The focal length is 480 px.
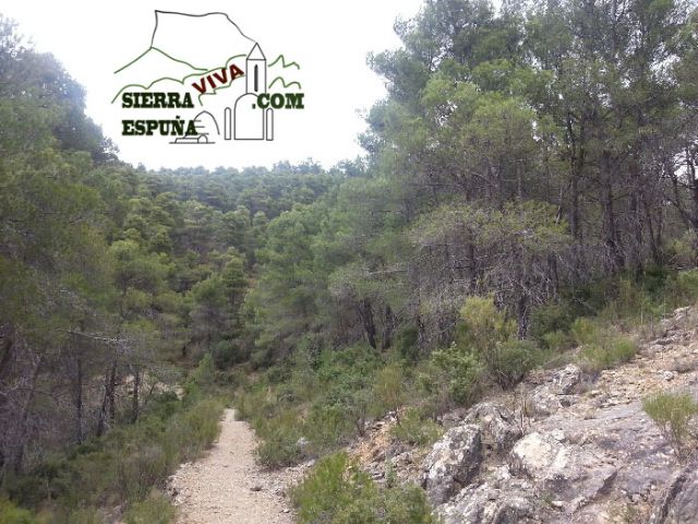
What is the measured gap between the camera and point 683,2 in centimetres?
1198

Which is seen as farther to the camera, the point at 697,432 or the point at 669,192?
the point at 669,192

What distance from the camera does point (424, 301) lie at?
35.2 ft

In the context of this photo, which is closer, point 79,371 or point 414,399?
point 414,399

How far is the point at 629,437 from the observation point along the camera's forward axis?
16.0 ft

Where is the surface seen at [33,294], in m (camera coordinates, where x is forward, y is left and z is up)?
(7.54, 4.95, -0.50)

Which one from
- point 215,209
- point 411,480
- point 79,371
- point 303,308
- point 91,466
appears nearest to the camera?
point 411,480

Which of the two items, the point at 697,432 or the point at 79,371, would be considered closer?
the point at 697,432

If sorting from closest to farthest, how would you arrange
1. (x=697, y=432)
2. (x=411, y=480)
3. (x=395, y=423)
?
(x=697, y=432) < (x=411, y=480) < (x=395, y=423)

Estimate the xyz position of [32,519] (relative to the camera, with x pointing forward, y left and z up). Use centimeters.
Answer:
(650, 428, -347)

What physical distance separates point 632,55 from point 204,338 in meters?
27.5

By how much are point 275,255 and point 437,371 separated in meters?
16.0

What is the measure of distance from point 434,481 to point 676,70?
1130cm

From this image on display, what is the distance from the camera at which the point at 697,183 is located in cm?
1201

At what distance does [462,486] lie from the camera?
17.7ft

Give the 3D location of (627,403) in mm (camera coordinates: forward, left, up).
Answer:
(5785, -3354, -1700)

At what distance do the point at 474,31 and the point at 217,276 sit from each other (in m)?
22.4

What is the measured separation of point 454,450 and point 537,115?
8.76 meters

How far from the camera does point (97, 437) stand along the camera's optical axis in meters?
14.4

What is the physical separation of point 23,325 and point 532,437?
25.0 ft

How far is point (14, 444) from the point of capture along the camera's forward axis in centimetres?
1088

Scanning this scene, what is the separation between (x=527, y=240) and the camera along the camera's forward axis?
9914 mm

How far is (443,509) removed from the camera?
5074 mm
